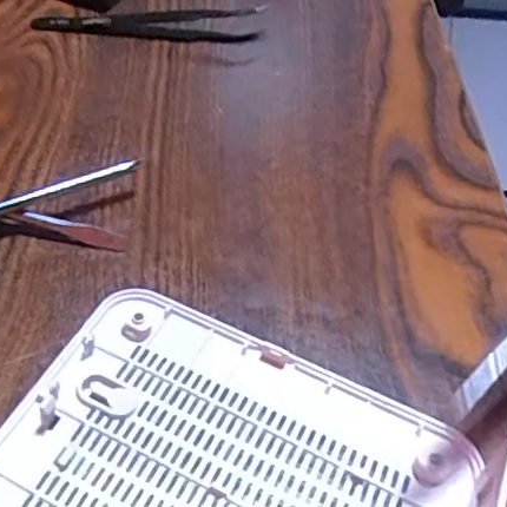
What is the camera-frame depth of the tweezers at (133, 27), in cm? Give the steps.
Opposite edges: (30, 21), (264, 10)
Real span parallel to the image plane ≈ 11.3 cm
Span in pixels = √((264 - 30)² + (21 - 10)²) = 234 px
Focal length ≈ 720 px
Distance from the camera = focal length × real span / span in pixels = 720 × 11.3 / 234 = 34.8 cm
